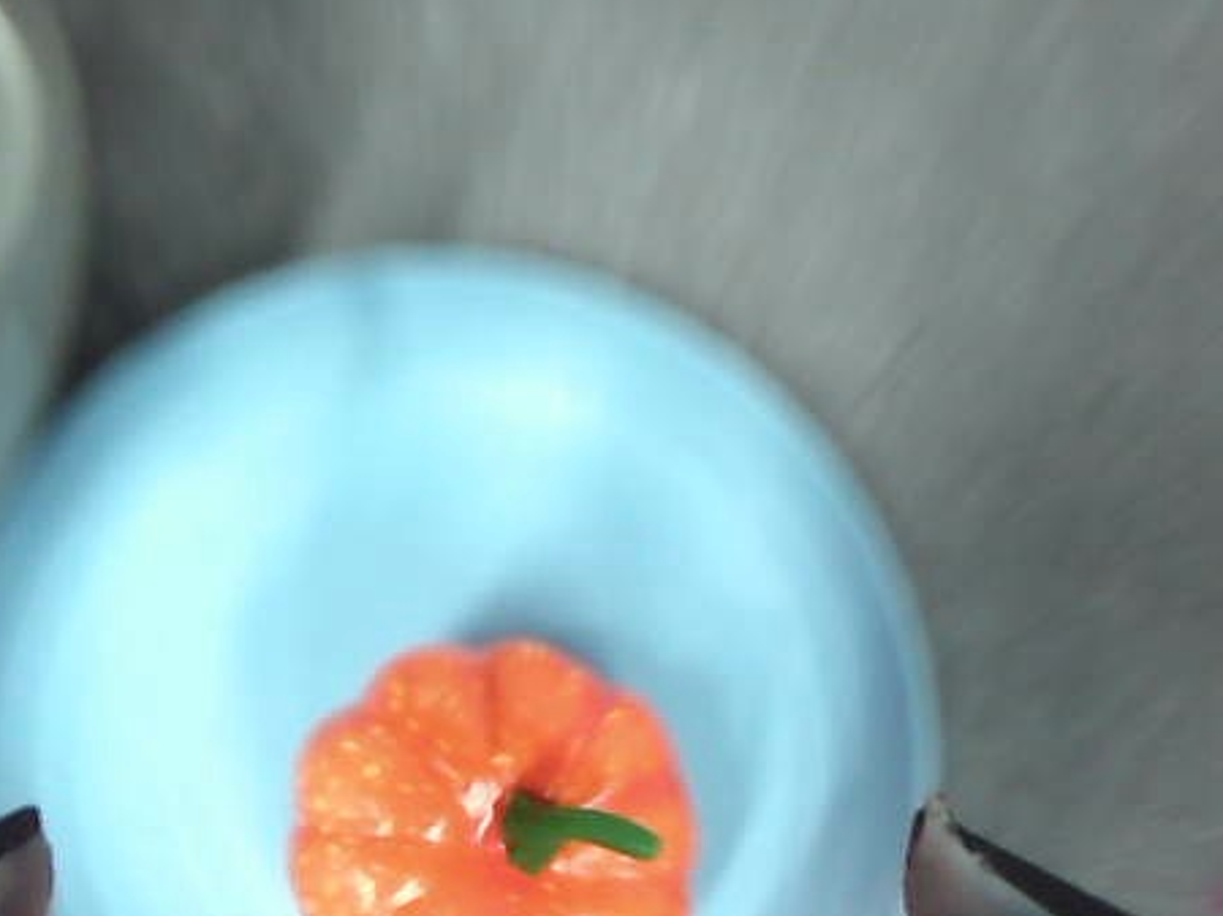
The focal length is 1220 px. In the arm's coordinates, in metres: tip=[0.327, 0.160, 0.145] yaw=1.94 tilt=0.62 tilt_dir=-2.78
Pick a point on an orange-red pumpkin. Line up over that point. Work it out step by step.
Orange-red pumpkin: pixel (490, 849)
Where the gripper would land: (474, 869)
Offset right in the image ≈ 0.002 m
Offset up in the image ≈ 0.003 m
Image right, in the arm's axes = (cos(yaw), sin(yaw)) = (cos(1.94), sin(1.94)) = (-0.361, 0.933)
Image up, in the arm's axes = (-sin(yaw), cos(yaw)) = (-0.933, -0.361)
Move = offset right * image right + offset up * image up = 0.002 * (-0.361, 0.933) + 0.003 * (-0.933, -0.361) = (-0.004, 0.001) m
Target = tip + move = (0.327, 0.160) + (-0.004, 0.001) = (0.323, 0.161) m
Distance to move = sqrt((-0.004)^2 + 0.001^2) = 0.004 m
Lined up already (within 0.02 m)? 0.004 < 0.02, so yes
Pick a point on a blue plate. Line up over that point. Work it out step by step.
Blue plate: pixel (194, 528)
Where the gripper would land: (474, 869)
Offset right in the image ≈ -0.064 m
Offset up in the image ≈ 0.075 m
Image right, in the arm's axes = (cos(yaw), sin(yaw)) = (cos(1.94), sin(1.94)) = (-0.361, 0.933)
Image up, in the arm's axes = (-sin(yaw), cos(yaw)) = (-0.933, -0.361)
Move = offset right * image right + offset up * image up = -0.064 * (-0.361, 0.933) + 0.075 * (-0.933, -0.361) = (-0.047, -0.087) m
Target = tip + move = (0.327, 0.160) + (-0.047, -0.087) = (0.280, 0.073) m
Distance to move = sqrt((-0.047)^2 + (-0.087)^2) = 0.099 m
Lined up already (within 0.02 m)? 0.099 >= 0.02, so no
